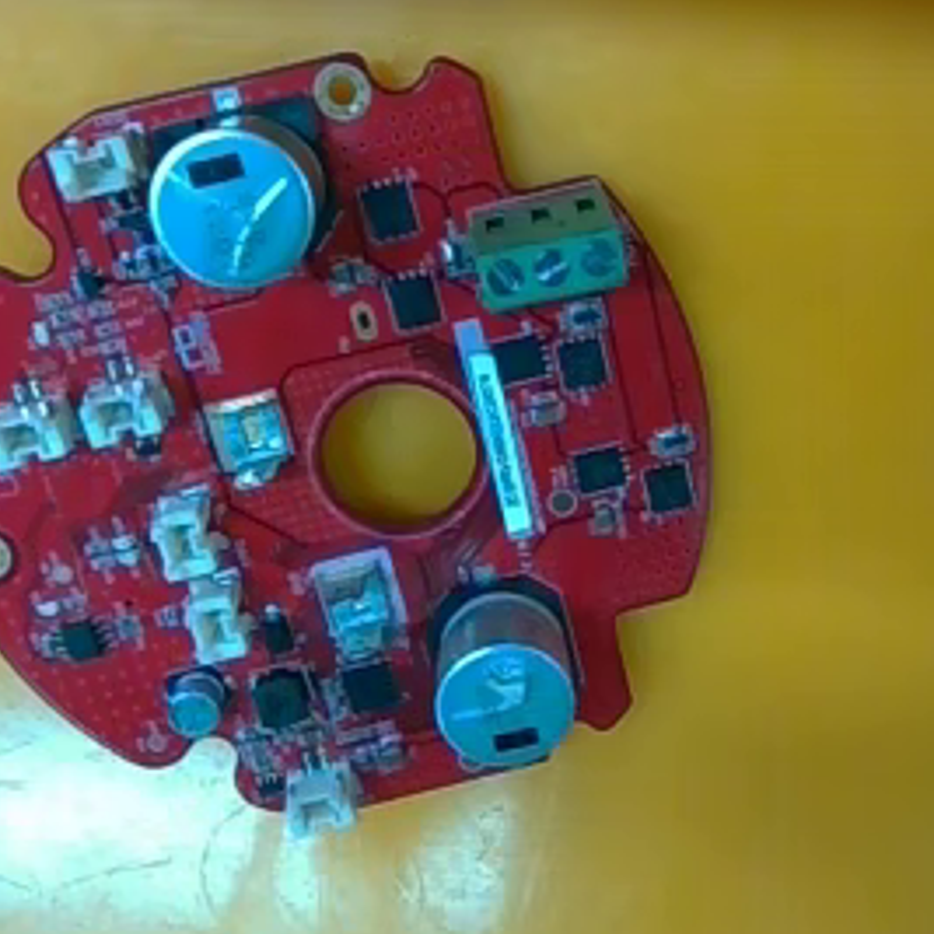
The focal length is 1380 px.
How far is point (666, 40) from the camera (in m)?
0.15
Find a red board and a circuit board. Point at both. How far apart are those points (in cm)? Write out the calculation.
Red board: at (75, 540), depth ≈ 16.9 cm
Circuit board: at (131, 477), depth ≈ 16.5 cm
Gap across the image ≈ 1.1 cm
Depth gap = 16.9 − 16.5 = 0.4 cm
Total distance = √(gap across the image² + depth gap²) = √(1.1² + 0.4²) = 1.2 cm
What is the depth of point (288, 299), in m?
0.16
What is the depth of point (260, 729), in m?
0.17
